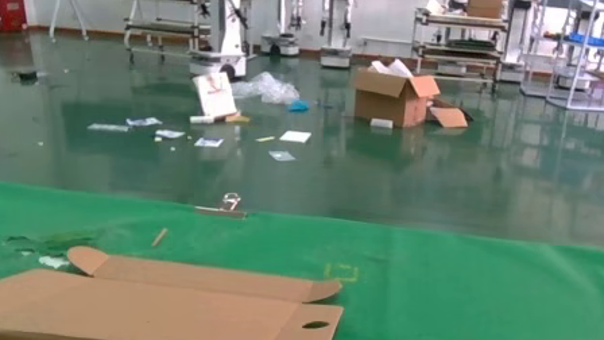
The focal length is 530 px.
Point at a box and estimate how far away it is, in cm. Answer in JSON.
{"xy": [395, 99], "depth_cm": 407.3}
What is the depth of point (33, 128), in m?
3.432
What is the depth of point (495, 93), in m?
5.642
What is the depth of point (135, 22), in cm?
578.6
